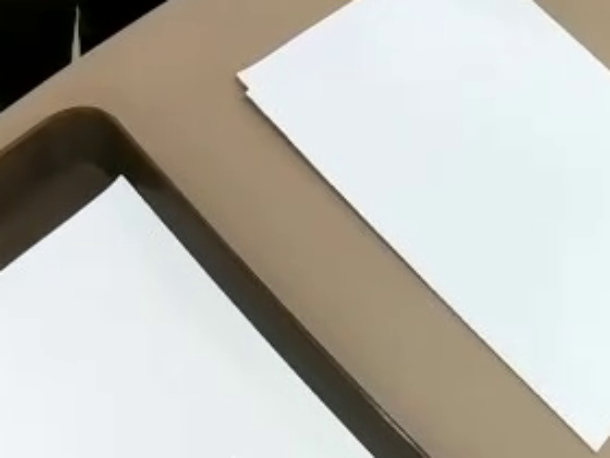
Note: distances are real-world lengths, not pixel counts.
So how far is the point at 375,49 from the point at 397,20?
About 3.0 centimeters.
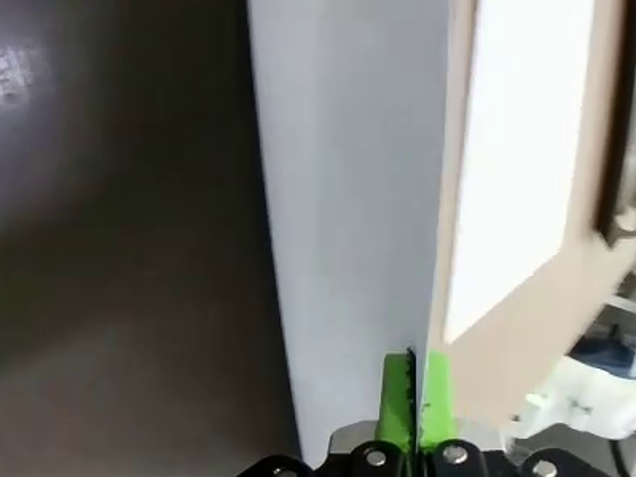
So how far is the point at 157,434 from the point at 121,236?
About 8.7 centimeters.
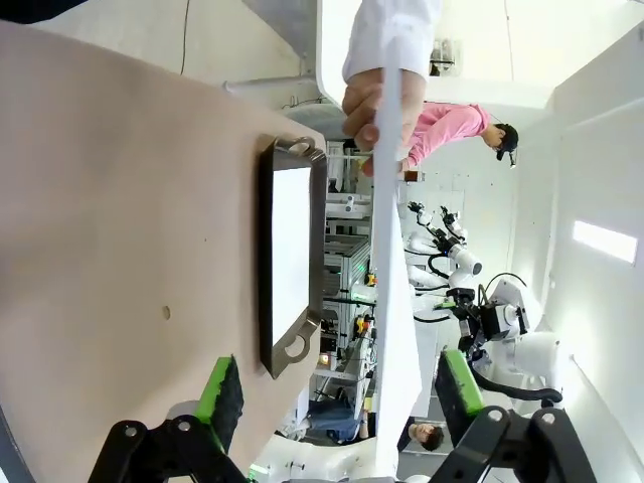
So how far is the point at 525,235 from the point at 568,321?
About 176.6 centimeters.
